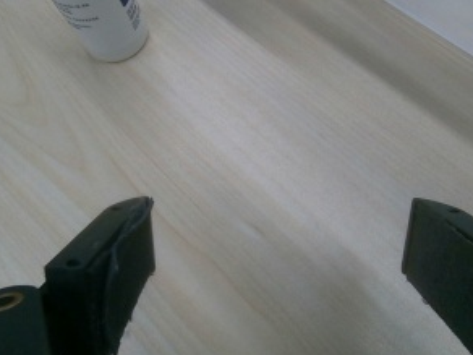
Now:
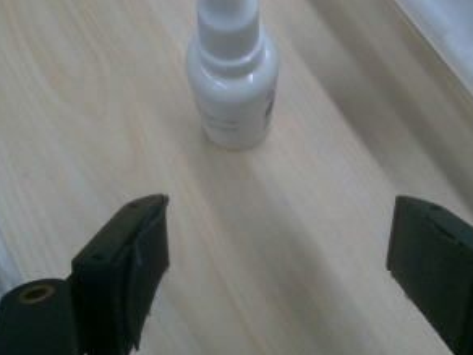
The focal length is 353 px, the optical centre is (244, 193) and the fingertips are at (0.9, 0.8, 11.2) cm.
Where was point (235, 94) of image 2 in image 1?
out of view
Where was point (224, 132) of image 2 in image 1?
[90, 28]
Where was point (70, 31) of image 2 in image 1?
out of view
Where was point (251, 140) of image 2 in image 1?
[129, 45]
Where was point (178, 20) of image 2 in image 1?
out of view
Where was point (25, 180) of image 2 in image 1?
out of view
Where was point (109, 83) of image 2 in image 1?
out of view
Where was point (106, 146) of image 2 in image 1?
out of view
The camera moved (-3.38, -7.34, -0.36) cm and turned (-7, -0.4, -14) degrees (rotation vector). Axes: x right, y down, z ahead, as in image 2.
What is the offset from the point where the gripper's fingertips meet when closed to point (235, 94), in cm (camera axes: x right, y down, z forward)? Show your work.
Match in image 1: out of view, so can't triangulate
Depth by eye ≈ 11.1 cm
Right of the camera = (x - centre x) × depth / focal length = (235 - 244) × 11.1 / 353 = -0.3 cm
Down from the camera = (y - centre y) × depth / focal length = (94 - 193) × 11.1 / 353 = -3.1 cm
Offset = (right, down, depth) - fingertips = (-0.3, -3.1, 11.1) - (0.9, 0.8, 11.2) = (-1.2, -3.9, -0.1) cm
Between the fingers? no
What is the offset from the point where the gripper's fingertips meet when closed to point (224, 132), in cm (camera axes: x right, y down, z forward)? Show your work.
Match in image 1: (90, 28)
Lens distortion: small
Corrected for the turn = (90, 28) rotated by (7, 0.4, 14) degrees = (135, -63)
Parallax in y = -63 - 132 = -195 px
Pixels from centre = -63 - 193 = -256 px
Depth = (focal length × move down - pixels from centre × move ahead) / parallax = (353 × (-7.34) - (-256) × (-0.36)) / (-195) = (-2591.02 - 92.16) / (-195) = -2683.18 / (-195) = 13.8 cm
Right of the camera = (x - centre x) × depth / focal length = (224 - 244) × 13.8 / 353 = -0.8 cm
Down from the camera = (y - centre y) × depth / focal length = (132 - 193) × 13.8 / 353 = -2.4 cm
Offset = (right, down, depth) - fingertips = (-0.8, -2.4, 13.8) - (0.9, 0.8, 11.2) = (-1.7, -3.2, 2.6) cm
Between the fingers? no
